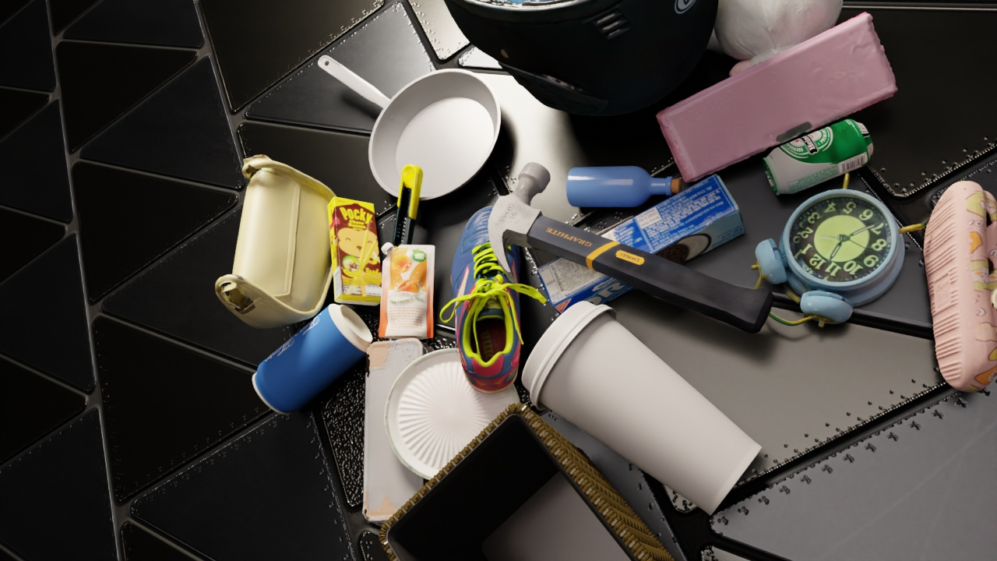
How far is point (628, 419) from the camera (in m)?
0.65
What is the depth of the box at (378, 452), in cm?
85.2
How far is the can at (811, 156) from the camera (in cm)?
75.8
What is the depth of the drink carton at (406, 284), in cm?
90.8
